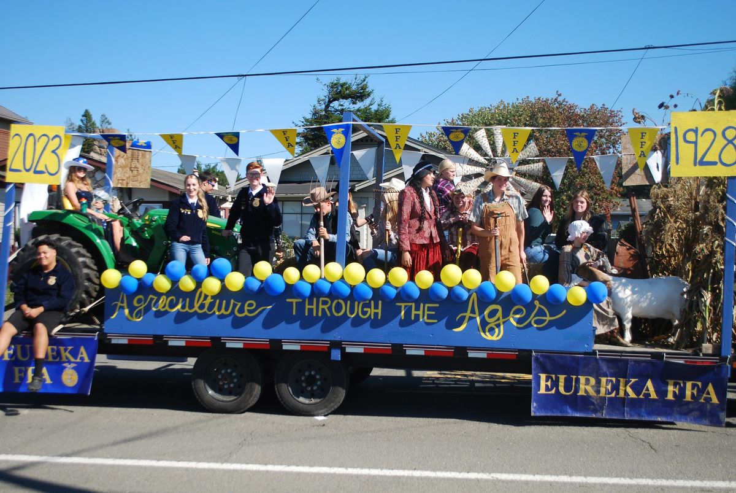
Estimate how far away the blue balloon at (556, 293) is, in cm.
560.2
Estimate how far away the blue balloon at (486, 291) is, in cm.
568.4
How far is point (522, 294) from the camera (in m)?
5.637
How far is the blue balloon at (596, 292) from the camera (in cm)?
553.1
